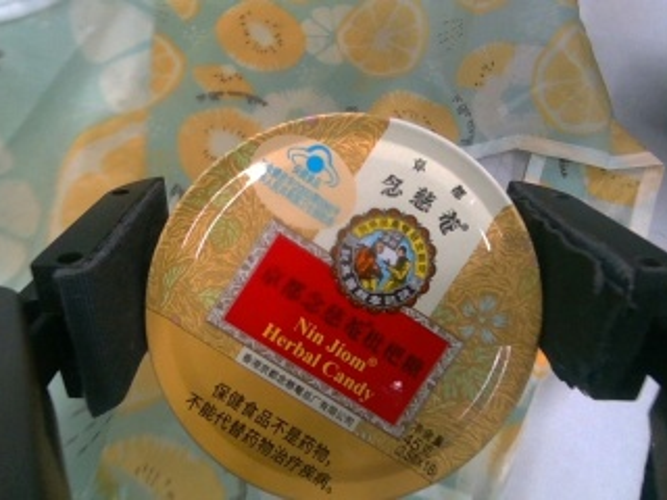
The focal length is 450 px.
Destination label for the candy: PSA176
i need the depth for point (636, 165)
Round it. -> 22 cm
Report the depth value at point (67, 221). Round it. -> 18 cm
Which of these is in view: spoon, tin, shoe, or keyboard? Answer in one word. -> Tin
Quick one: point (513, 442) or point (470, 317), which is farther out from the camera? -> Point (513, 442)
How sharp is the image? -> Slightly soft and grainy
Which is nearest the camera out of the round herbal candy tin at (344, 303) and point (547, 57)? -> The round herbal candy tin at (344, 303)
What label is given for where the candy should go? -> The candy should go to the place labelled PSA176.
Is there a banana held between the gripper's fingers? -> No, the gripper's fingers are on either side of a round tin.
